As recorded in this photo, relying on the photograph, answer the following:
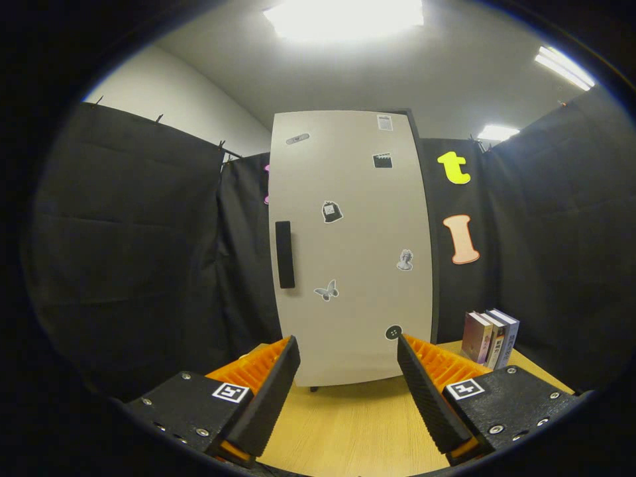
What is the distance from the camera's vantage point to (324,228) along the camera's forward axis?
0.942ft

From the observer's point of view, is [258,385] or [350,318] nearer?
[258,385]

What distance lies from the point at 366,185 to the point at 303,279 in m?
0.170

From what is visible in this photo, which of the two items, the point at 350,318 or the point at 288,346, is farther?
the point at 350,318

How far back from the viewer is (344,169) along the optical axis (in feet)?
0.961

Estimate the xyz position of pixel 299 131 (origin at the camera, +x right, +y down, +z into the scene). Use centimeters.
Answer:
(-3.4, -18.8, 29.7)

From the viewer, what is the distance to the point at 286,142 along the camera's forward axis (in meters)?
0.296

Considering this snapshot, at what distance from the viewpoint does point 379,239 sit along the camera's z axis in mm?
286

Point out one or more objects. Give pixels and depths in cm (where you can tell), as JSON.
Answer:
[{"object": "square black-and-white marker", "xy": [231, 392], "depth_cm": 6.1}, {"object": "blocky housing", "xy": [186, 404]}]

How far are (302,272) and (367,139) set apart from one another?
0.802 ft

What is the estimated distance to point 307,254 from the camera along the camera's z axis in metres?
0.284

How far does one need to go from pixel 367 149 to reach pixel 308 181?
4.14 inches

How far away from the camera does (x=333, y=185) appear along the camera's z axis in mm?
291

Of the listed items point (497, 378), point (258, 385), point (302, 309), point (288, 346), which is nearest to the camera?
point (497, 378)

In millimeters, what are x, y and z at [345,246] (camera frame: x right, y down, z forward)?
(36, 11, 286)

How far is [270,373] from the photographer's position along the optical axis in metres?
0.091

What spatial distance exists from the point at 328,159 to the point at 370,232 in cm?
13.4

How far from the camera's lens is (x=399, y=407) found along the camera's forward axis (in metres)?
0.259
